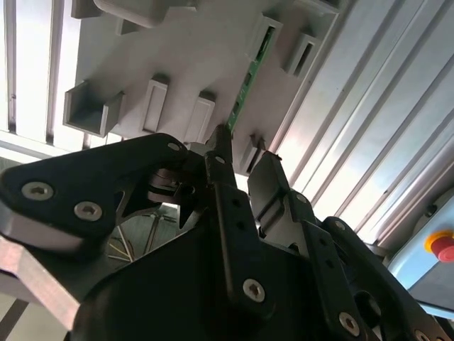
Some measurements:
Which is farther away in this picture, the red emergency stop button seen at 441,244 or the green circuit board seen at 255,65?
the red emergency stop button
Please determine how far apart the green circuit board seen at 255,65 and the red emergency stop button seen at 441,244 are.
around 29.3 cm
